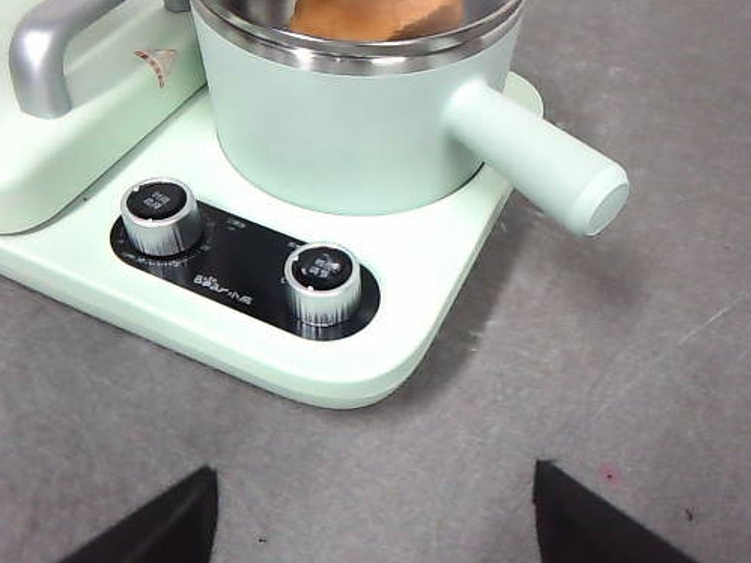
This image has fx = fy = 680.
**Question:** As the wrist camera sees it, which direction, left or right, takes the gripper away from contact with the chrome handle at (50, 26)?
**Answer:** right

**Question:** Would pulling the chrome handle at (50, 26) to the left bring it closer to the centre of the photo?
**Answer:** no

